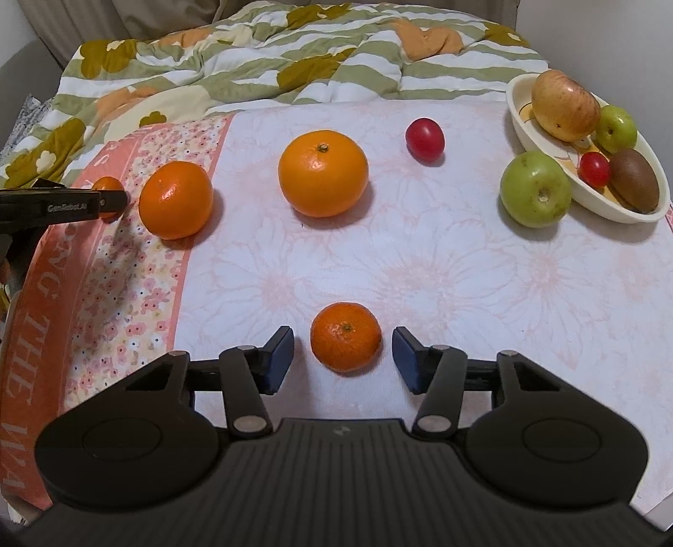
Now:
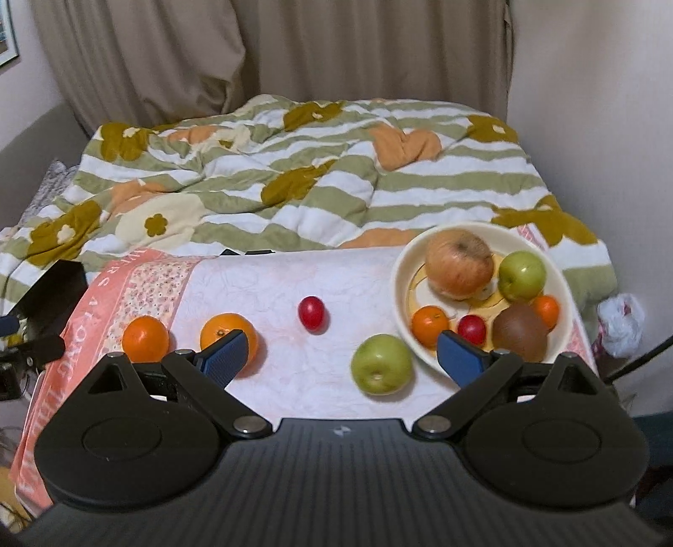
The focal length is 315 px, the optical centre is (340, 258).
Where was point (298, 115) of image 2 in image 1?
[303, 14]
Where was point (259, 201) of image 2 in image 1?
[275, 85]
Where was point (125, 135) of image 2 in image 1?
[109, 48]
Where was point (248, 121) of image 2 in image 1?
[247, 22]
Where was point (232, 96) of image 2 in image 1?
[225, 4]
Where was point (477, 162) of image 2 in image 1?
[501, 60]
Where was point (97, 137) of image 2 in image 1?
[76, 57]
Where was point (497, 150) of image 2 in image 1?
[517, 52]
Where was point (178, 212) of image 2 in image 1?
[180, 107]
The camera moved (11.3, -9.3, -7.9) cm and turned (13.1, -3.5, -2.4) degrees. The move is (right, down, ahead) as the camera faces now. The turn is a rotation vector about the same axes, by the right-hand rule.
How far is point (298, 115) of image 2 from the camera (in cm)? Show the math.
Match in image 1: (303, 14)
Lens distortion: too large to triangulate
Estimated depth ≈ 108.8 cm
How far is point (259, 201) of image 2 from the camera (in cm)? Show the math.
Match in image 1: (275, 85)
Lens distortion: too large to triangulate
Estimated depth ≈ 76.3 cm
